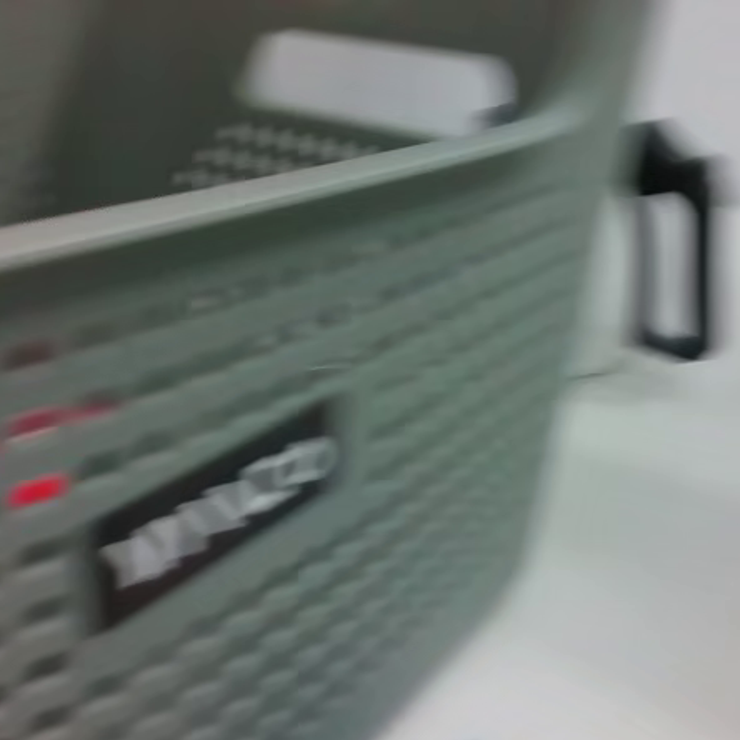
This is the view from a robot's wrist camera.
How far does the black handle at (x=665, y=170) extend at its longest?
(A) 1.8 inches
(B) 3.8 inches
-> (B)
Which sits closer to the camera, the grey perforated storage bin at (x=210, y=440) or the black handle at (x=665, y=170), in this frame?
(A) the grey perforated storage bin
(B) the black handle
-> (A)
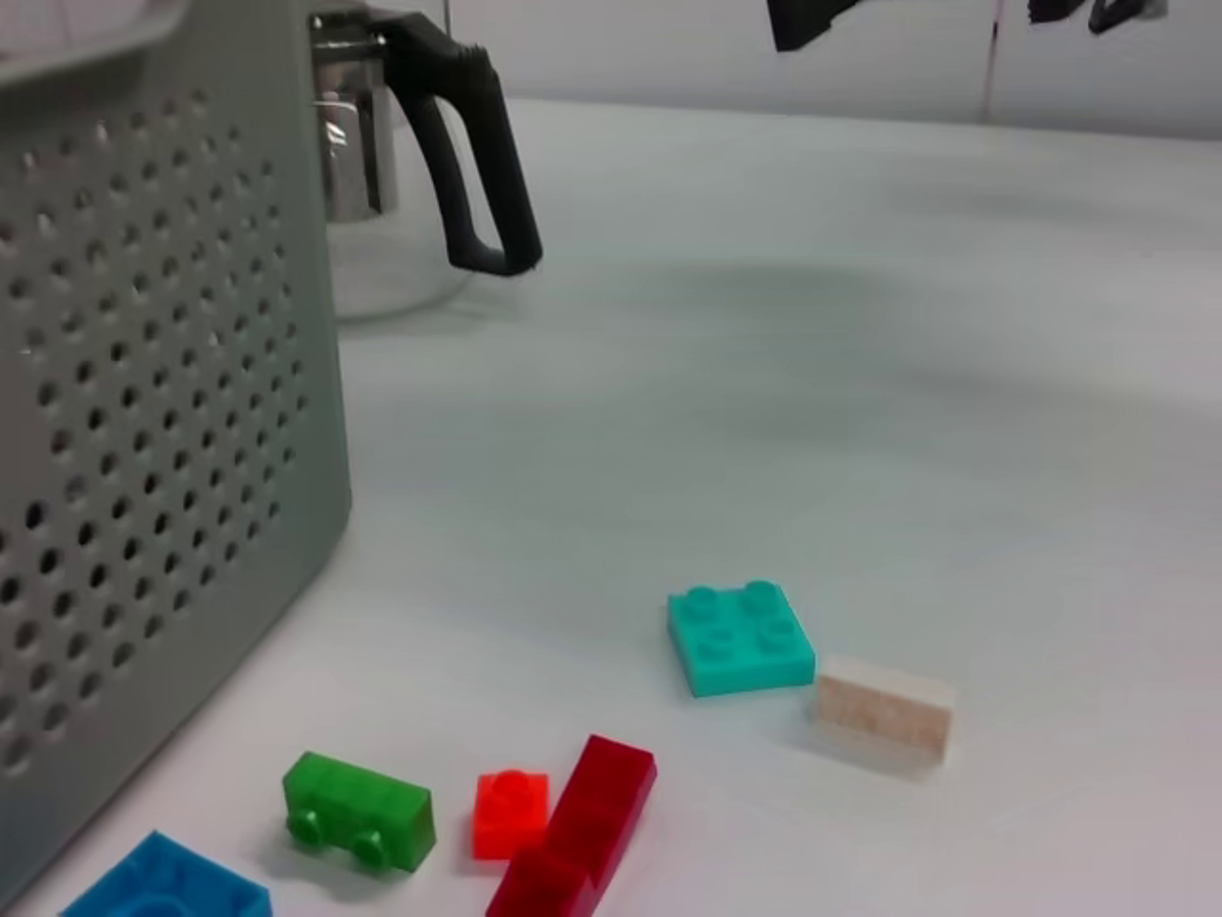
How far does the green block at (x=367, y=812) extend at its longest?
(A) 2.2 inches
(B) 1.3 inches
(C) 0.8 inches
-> (B)
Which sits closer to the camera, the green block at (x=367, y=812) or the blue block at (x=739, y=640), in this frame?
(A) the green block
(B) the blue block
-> (A)
